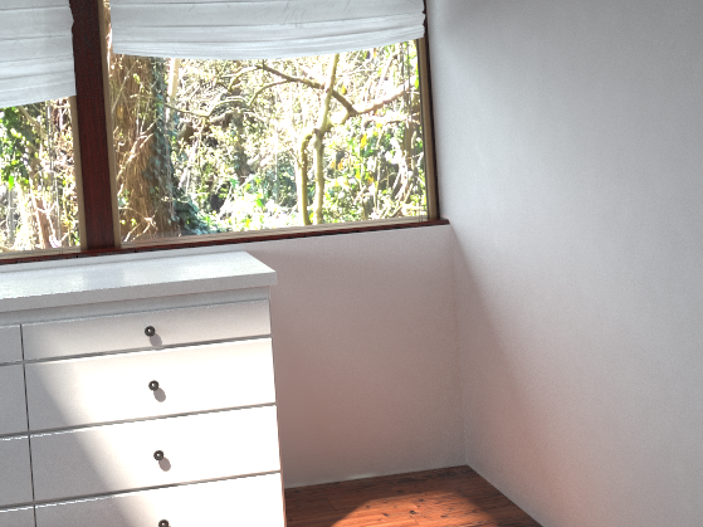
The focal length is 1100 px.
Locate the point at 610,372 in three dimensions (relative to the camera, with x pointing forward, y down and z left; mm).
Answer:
(3107, 288, -696)

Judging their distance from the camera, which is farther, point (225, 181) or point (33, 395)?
point (225, 181)

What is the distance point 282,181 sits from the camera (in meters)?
4.09

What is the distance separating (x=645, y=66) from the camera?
8.95 ft

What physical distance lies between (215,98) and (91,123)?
466 mm

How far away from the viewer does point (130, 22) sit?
377cm

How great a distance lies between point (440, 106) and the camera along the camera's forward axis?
4.13 meters

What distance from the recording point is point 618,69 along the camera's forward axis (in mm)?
2857

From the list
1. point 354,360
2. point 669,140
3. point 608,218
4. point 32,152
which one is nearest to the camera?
point 669,140

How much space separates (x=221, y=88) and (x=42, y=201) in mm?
774

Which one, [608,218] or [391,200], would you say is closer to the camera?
[608,218]

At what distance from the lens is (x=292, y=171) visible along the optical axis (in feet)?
13.5

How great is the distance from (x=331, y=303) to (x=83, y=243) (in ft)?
3.04

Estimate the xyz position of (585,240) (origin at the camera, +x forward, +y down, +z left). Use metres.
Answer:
(3.15, -0.07, -0.65)

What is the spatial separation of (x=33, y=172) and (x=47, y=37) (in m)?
0.49

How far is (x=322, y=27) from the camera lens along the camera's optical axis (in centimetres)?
394

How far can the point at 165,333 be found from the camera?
332cm

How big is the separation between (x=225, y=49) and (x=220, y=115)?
9.9 inches

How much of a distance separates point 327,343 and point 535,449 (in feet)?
2.77

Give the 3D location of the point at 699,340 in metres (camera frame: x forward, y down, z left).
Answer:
(2.67, 0.17, -0.80)

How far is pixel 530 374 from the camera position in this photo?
3629 millimetres

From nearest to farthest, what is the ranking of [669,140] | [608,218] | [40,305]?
[669,140], [608,218], [40,305]

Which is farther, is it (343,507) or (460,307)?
(460,307)
